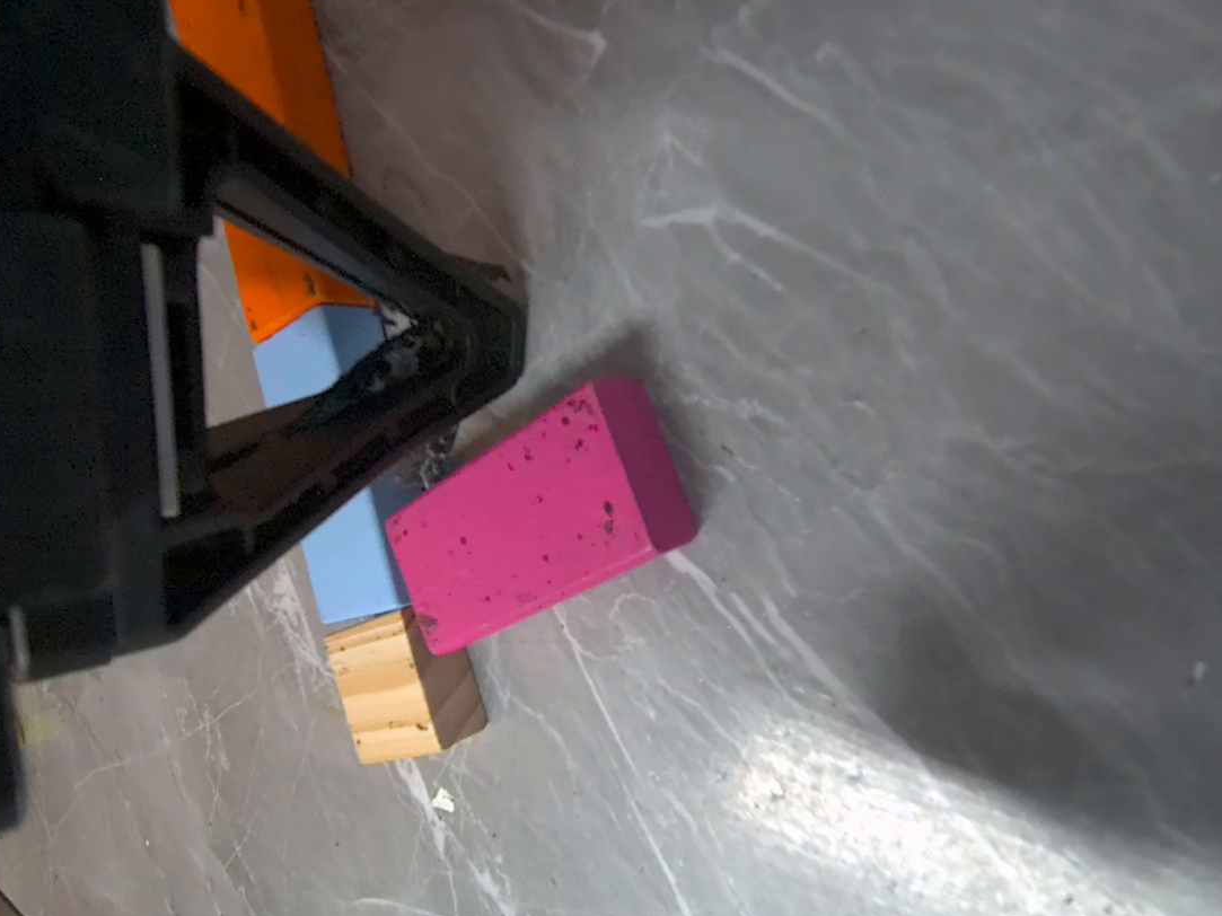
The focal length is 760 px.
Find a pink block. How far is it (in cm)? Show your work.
Location: (555, 513)
Opposite edges: (502, 444), (573, 595)
Size in the image = √((573 − 502)² + (595 − 444)²) = 167 px
Physical size ≈ 2.8 cm
Depth = focal length × physical size / size in the image = 760 × 2.8 / 167 = 12.7 cm
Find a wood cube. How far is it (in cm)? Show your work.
Location: (413, 706)
Opposite edges: (385, 615), (428, 755)
Size in the image = √((428 − 385)² + (755 − 615)²) = 146 px
Physical size ≈ 2.9 cm
Depth = focal length × physical size / size in the image = 760 × 2.9 / 146 = 15.1 cm
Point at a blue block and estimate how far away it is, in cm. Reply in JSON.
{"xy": [323, 344], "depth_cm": 15.6}
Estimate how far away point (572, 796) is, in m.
0.160
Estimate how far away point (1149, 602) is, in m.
0.097
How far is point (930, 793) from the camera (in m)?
0.117
